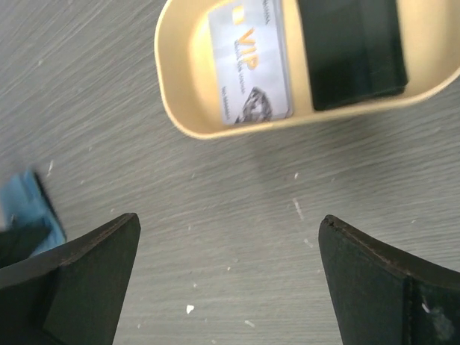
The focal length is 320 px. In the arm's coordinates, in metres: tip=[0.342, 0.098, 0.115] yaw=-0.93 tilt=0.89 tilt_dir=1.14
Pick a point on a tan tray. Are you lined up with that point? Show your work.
Tan tray: pixel (444, 25)
Spot straight below the gripper: (299, 193)
Offset right in the image ≈ 0.083 m
Offset up in the image ≈ 0.101 m
Image right, in the arm's axes = (cos(yaw), sin(yaw)) = (cos(-0.93), sin(-0.93)) = (0.598, -0.802)
Image up, in the arm's axes = (-sin(yaw), cos(yaw)) = (0.802, 0.598)
Move = offset right · image right + offset up · image up = 0.083 · (0.598, -0.802) + 0.101 · (0.802, 0.598) = (0.131, -0.006) m
Target = tip + move = (0.342, 0.098) + (0.131, -0.006) = (0.473, 0.092) m
Length of the move = √(0.131² + (-0.006)²) = 0.131 m
Lined up (within 0.02 m)? 0.131 ≥ 0.02, so no
